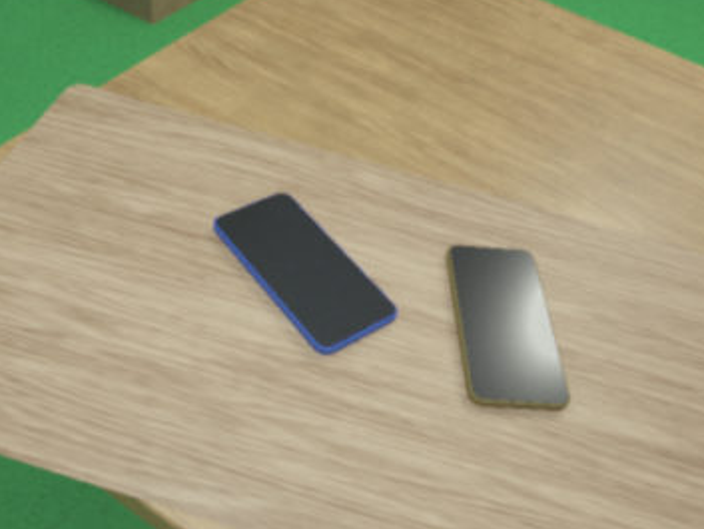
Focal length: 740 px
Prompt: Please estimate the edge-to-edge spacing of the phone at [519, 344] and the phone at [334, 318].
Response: 43 mm.

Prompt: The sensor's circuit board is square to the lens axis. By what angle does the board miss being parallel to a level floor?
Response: 44°.

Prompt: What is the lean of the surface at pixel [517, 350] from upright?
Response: 90°.

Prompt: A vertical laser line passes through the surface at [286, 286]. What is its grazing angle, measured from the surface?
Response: 89°.

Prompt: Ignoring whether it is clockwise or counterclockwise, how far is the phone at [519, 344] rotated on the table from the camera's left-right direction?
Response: 88°.

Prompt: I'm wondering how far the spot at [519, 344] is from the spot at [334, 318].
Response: 132 mm.

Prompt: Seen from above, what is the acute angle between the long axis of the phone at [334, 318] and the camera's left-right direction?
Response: 52°.

